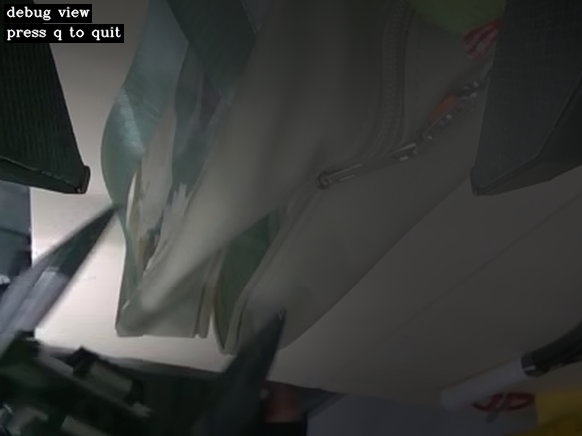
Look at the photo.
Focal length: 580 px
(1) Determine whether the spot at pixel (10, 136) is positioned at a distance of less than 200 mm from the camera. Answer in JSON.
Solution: {"estimate": true}
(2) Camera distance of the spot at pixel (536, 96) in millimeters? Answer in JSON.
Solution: {"estimate_mm": 73}
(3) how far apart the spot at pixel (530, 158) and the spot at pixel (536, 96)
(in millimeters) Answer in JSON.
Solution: {"estimate_mm": 9}
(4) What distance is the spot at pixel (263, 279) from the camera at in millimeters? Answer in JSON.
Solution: {"estimate_mm": 210}
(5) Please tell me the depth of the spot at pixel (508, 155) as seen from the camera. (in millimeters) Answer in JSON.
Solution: {"estimate_mm": 84}
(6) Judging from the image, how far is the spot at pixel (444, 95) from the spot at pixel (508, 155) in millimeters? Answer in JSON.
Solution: {"estimate_mm": 60}
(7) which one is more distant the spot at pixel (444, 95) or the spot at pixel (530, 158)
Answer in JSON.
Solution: {"estimate": "spot at pixel (444, 95)"}
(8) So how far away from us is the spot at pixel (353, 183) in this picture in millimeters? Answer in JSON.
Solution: {"estimate_mm": 172}
